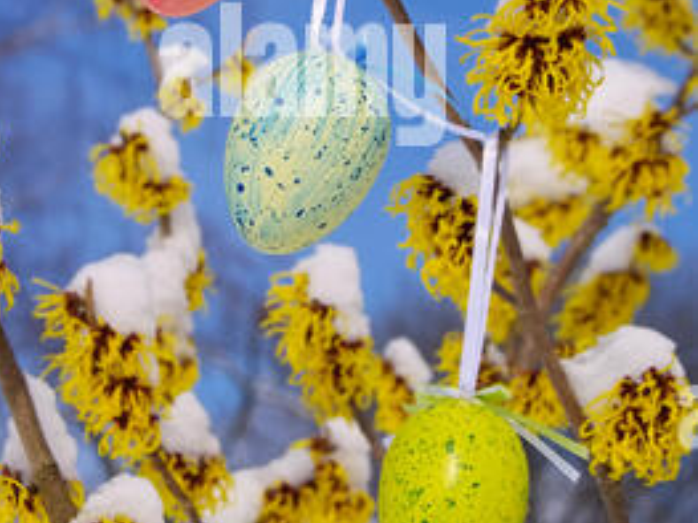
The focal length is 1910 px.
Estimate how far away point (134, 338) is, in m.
0.632
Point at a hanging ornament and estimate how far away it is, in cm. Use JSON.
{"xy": [463, 447], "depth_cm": 53.3}
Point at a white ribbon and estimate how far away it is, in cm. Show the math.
Location: (484, 258)
Opposite edges: (468, 394), (497, 134)
Span in the image = √((497 − 468)² + (394 − 134)²) = 262 px
Physical span ≈ 7.4 cm
Depth = focal length × physical span / span in the image = 1910 × 7.4 / 262 = 53.9 cm
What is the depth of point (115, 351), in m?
0.627
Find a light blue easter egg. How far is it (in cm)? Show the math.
Location: (303, 149)
Opposite edges: (261, 250), (343, 57)
Span in the image = √((343 − 261)² + (250 − 57)²) = 210 px
Physical span ≈ 5.7 cm
Depth = focal length × physical span / span in the image = 1910 × 5.7 / 210 = 51.8 cm
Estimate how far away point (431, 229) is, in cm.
58.6
